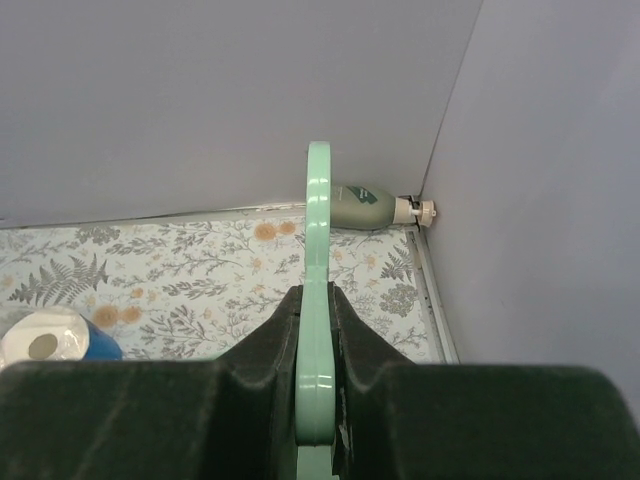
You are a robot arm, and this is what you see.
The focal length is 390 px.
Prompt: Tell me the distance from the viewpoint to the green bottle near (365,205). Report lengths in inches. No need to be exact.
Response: Close to 26 inches.

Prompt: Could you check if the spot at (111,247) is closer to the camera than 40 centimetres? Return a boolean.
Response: false

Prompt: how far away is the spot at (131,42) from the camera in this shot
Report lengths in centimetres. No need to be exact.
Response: About 48 centimetres from the camera.

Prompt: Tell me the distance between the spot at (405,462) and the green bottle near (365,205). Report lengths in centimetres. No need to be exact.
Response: ~65 centimetres

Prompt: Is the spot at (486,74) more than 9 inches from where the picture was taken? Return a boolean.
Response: true

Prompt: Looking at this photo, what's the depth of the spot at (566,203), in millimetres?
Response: The depth is 348 millimetres.

